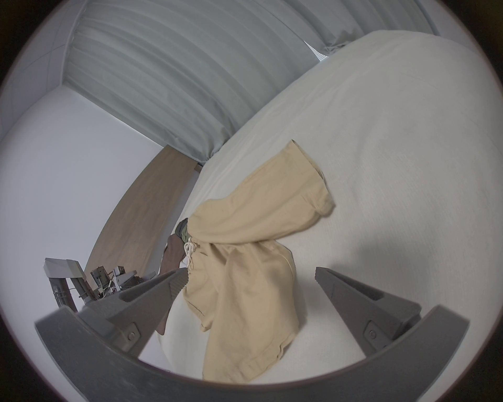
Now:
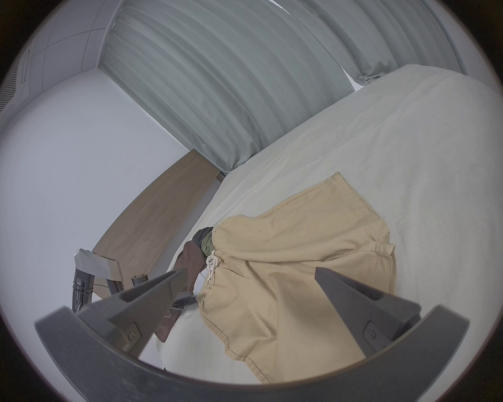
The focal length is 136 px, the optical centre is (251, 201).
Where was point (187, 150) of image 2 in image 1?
[161, 147]
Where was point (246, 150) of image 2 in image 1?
[219, 137]
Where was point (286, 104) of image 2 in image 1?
[251, 84]
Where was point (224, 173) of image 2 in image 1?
[201, 164]
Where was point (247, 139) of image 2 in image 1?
[218, 125]
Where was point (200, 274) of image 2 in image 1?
[181, 262]
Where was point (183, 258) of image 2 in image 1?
[167, 251]
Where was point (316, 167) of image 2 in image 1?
[276, 140]
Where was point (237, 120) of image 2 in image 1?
[205, 108]
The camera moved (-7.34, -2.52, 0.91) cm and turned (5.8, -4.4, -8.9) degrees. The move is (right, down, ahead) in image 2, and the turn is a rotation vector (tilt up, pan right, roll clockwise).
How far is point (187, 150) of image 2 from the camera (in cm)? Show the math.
Same point in image 1: (161, 147)
Lens distortion: too large to triangulate
Depth by eye: about 136.2 cm
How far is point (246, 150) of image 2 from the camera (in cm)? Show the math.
Same point in image 1: (219, 137)
Lens distortion: small
Corrected for the turn = (219, 137) rotated by (-5.8, 4.4, 8.9) degrees = (240, 151)
Shift in x = 240 - 246 = -6 px, too small to triangulate
Depth by eye: about 123.1 cm
